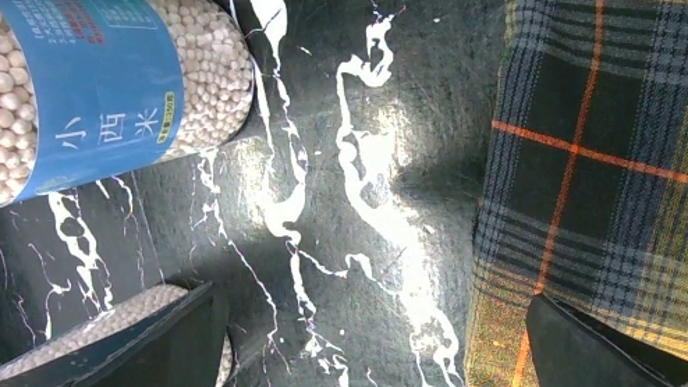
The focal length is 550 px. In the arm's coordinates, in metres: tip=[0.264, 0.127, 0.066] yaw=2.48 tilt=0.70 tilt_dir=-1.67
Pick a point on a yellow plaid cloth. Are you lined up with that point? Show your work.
Yellow plaid cloth: at (652, 169)
Spot straight below the gripper: (435, 246)
Error right in the image: about 0.066 m
Error up in the image: about 0.037 m
Image right, in the arm's axes = (cos(yaw), sin(yaw)) = (cos(2.48), sin(2.48)) = (-0.789, 0.614)
Image up, in the arm's axes = (-sin(yaw), cos(yaw)) = (-0.614, -0.789)
Move = error right * image right + error up * image up = 0.066 * (-0.789, 0.614) + 0.037 * (-0.614, -0.789) = (-0.075, 0.011) m
New position = tip + move = (0.264, 0.127) + (-0.075, 0.011) = (0.189, 0.138) m
Distance to move = sqrt((-0.075)^2 + 0.011^2) = 0.076 m
Lined up (within 0.02 m)? 0.076 >= 0.02, so no
